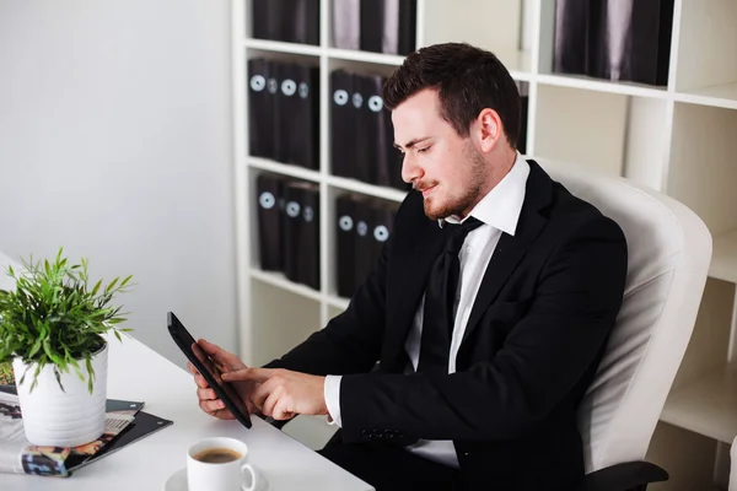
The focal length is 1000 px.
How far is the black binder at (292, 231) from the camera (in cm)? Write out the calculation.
Endpoints: (292, 180), (290, 280)
True span ≈ 30.8 cm
Span in pixels = √((292 − 290)² + (280 − 180)²) = 100 px
Distance from the camera = focal length × true span ÷ span in pixels = 1000 × 30.8 ÷ 100 = 308.0 cm
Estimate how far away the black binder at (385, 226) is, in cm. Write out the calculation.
Endpoints: (389, 200), (374, 260)
True span ≈ 17.5 cm
Span in pixels = √((389 − 374)² + (260 − 200)²) = 62 px
Distance from the camera = focal length × true span ÷ span in pixels = 1000 × 17.5 ÷ 62 = 282.3 cm
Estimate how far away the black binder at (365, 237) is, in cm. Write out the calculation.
Endpoints: (367, 196), (364, 280)
True span ≈ 24.3 cm
Span in pixels = √((367 − 364)² + (280 − 196)²) = 84 px
Distance from the camera = focal length × true span ÷ span in pixels = 1000 × 24.3 ÷ 84 = 289.3 cm
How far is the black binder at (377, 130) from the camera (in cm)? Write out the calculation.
Endpoints: (375, 75), (375, 184)
True span ≈ 30.1 cm
Span in pixels = 184 − 75 = 109 px
Distance from the camera = focal length × true span ÷ span in pixels = 1000 × 30.1 ÷ 109 = 276.1 cm
